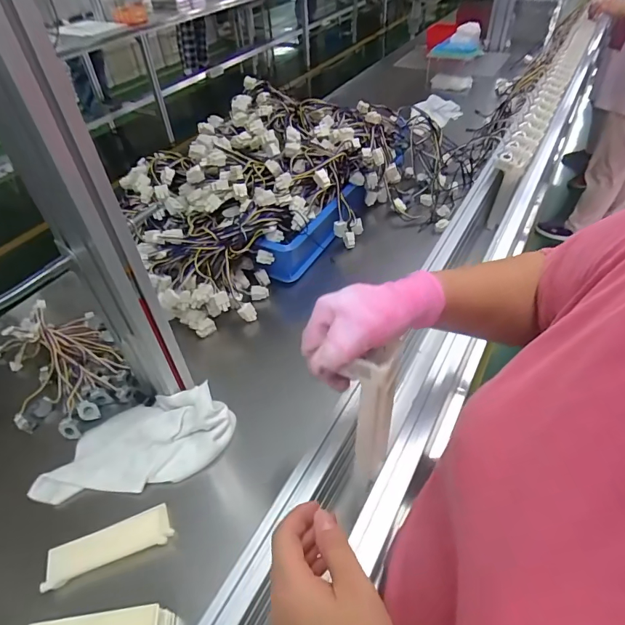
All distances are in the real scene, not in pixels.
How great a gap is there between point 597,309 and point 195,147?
0.72m

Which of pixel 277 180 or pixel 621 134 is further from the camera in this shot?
pixel 621 134

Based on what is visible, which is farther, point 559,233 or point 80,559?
point 559,233

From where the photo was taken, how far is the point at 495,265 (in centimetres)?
40.4

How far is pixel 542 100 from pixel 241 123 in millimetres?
689

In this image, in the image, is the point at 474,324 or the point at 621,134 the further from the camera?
the point at 621,134

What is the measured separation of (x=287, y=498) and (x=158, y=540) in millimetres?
194

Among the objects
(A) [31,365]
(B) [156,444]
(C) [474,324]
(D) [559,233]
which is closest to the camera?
(C) [474,324]

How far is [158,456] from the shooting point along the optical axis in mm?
551

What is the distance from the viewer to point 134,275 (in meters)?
0.48

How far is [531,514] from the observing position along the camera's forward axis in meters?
0.21

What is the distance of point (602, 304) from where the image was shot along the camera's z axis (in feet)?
0.80

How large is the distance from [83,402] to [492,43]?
198.0cm

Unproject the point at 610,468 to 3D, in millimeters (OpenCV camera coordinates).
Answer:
(137, 72, 193)

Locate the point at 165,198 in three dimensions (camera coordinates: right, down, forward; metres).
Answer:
(-0.270, -0.209, 0.767)

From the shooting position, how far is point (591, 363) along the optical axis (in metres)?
0.23

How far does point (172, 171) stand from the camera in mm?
784

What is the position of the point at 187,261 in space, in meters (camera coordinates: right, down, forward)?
(-0.208, -0.084, 0.694)

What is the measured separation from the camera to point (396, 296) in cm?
36.7

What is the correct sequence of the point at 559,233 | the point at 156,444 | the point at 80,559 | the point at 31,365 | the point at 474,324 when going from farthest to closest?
the point at 559,233 > the point at 31,365 > the point at 156,444 > the point at 80,559 > the point at 474,324

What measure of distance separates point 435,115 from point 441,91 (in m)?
0.28

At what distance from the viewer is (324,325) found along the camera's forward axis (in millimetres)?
353

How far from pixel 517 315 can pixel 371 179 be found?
0.61m
